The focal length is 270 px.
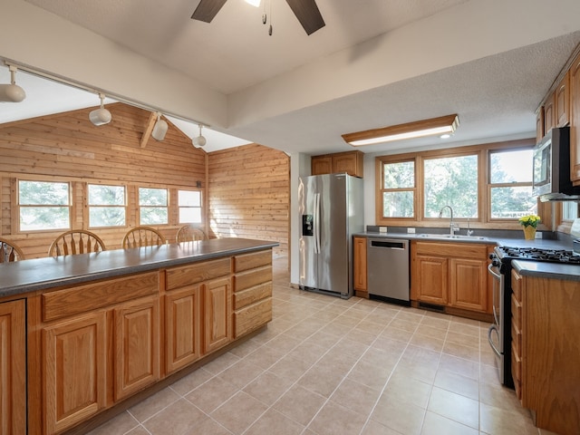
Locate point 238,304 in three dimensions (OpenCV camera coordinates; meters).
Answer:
(-0.46, 0.78, 2.39)

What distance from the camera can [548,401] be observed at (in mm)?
1487

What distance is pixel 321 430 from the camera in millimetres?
1504

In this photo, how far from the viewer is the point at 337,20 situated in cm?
179

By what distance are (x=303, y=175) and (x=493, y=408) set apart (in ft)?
11.2

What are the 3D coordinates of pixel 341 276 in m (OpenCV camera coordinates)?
(0.74, 0.86, 3.83)

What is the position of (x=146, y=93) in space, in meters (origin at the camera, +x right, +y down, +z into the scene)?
(-1.22, -1.05, 2.25)

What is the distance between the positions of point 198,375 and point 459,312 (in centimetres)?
293

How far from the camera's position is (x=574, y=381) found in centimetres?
143

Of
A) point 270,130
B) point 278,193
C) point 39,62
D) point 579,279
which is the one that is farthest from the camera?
point 278,193

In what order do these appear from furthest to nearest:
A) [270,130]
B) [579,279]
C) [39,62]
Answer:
[270,130], [39,62], [579,279]

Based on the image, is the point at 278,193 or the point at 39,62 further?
the point at 278,193

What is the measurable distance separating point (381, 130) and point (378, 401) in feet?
8.40

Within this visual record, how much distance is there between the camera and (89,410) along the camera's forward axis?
4.78ft

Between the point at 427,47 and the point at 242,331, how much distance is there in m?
2.64

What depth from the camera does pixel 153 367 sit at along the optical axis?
1.76 metres

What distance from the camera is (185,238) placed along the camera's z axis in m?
3.33

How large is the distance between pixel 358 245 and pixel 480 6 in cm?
282

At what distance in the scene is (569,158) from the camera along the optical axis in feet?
5.74

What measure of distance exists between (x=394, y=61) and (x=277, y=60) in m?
0.96

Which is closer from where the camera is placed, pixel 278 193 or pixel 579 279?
pixel 579 279

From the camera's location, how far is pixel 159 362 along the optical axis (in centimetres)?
180

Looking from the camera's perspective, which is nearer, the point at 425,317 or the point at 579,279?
the point at 579,279
